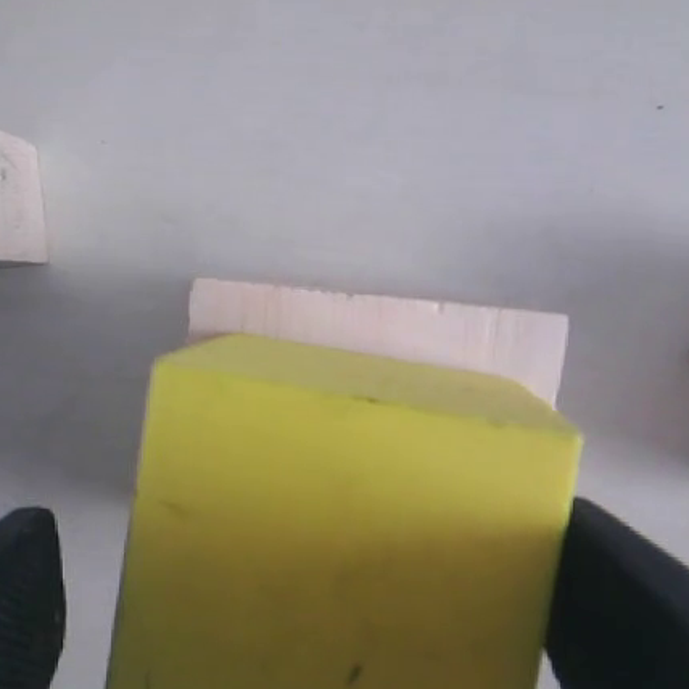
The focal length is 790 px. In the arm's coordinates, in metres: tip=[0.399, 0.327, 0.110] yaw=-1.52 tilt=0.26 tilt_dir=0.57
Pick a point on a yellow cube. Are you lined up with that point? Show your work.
Yellow cube: pixel (350, 517)
Going straight down, the gripper lands at: (301, 565)
Gap right in the picture ≈ 0.008 m
Gap up in the picture ≈ 0.012 m
Picture right, in the arm's axes = (cos(yaw), sin(yaw)) = (cos(-1.52), sin(-1.52)) = (0.051, -0.999)
Picture up, in the arm's axes = (-sin(yaw), cos(yaw)) = (0.999, 0.051)
Move = gap right * picture right + gap up * picture up = 0.008 * (0.051, -0.999) + 0.012 * (0.999, 0.051) = (0.012, -0.007) m
Goal = tip + move = (0.399, 0.327) + (0.012, -0.007) = (0.411, 0.320) m
Length of the move = sqrt(0.012^2 + (-0.007)^2) = 0.014 m
Lined up (within 0.02 m)? 0.014 < 0.02, so yes
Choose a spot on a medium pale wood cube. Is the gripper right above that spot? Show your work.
Medium pale wood cube: pixel (517, 346)
Going straight down, the gripper lands at: (301, 565)
Gap right in the picture ≈ 0.038 m
Gap up in the picture ≈ 0.028 m
Picture right, in the arm's axes = (cos(yaw), sin(yaw)) = (cos(-1.52), sin(-1.52)) = (0.051, -0.999)
Picture up, in the arm's axes = (-sin(yaw), cos(yaw)) = (0.999, 0.051)
Move = gap right * picture right + gap up * picture up = 0.038 * (0.051, -0.999) + 0.028 * (0.999, 0.051) = (0.030, -0.037) m
Goal = tip + move = (0.399, 0.327) + (0.030, -0.037) = (0.429, 0.290) m
Length of the move = sqrt(0.030^2 + (-0.037)^2) = 0.048 m
Lined up (within 0.02 m)? 0.048 >= 0.02, so no
